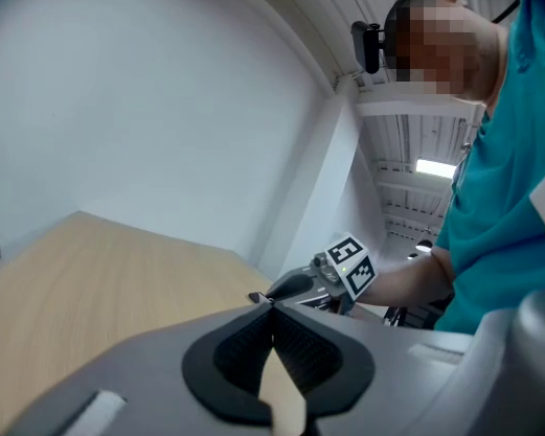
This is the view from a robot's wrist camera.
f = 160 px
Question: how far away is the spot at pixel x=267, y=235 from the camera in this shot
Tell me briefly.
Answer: Relative to the camera, the spot at pixel x=267, y=235 sits at a depth of 1341 mm.

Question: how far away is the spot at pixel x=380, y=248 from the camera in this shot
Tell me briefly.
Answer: Relative to the camera, the spot at pixel x=380, y=248 sits at a depth of 4590 mm.

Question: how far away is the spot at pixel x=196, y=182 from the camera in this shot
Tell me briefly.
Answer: Relative to the camera, the spot at pixel x=196, y=182 sits at a depth of 870 mm.

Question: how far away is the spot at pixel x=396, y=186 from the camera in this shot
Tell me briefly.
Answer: Relative to the camera, the spot at pixel x=396, y=186 sits at a depth of 2687 mm.

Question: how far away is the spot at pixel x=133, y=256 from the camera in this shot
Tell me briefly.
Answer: Relative to the camera, the spot at pixel x=133, y=256 sits at a depth of 434 mm.

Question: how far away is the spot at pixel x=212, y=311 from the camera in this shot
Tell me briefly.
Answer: Relative to the camera, the spot at pixel x=212, y=311 sits at a depth of 384 mm.

